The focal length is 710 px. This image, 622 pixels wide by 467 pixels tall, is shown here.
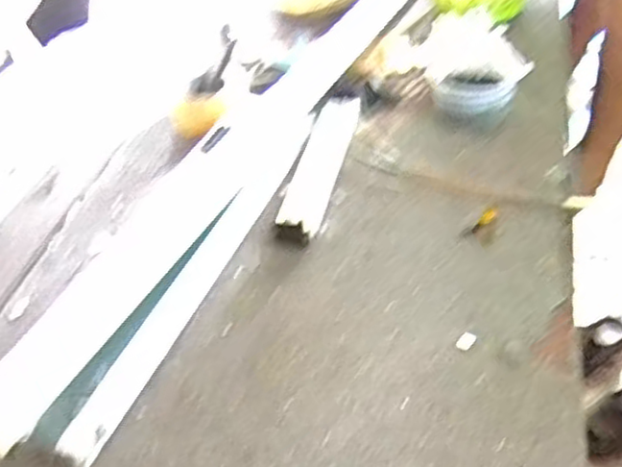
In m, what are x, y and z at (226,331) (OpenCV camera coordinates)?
(-0.092, 0.106, 0.772)

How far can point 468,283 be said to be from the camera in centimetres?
79.2

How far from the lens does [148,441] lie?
0.680 meters

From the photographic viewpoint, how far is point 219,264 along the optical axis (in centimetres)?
85.3

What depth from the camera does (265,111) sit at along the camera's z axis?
1.066 metres

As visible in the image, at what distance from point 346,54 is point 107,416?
719 millimetres

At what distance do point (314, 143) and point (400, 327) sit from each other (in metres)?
0.353

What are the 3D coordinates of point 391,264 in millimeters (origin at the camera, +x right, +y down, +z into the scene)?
(92, 36, 817)

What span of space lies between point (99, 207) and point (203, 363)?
0.340 metres

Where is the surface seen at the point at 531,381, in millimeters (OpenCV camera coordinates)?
(209, 141, 675)

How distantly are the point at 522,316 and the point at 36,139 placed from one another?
0.732 meters

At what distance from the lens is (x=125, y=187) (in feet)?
3.296

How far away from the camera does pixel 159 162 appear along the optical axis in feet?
3.393

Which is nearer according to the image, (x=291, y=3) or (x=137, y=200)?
(x=137, y=200)

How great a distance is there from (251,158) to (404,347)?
15.39 inches

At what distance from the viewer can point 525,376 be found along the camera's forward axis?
682 millimetres

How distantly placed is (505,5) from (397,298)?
2.284ft

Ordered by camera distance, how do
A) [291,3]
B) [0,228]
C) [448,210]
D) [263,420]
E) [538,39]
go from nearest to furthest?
[263,420] → [448,210] → [0,228] → [538,39] → [291,3]

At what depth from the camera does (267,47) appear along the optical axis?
1.267 metres

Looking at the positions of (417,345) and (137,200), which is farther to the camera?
(137,200)

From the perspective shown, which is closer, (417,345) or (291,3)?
(417,345)

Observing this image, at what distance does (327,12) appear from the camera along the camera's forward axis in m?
1.331

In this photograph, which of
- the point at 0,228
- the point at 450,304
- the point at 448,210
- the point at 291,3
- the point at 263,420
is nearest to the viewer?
the point at 263,420
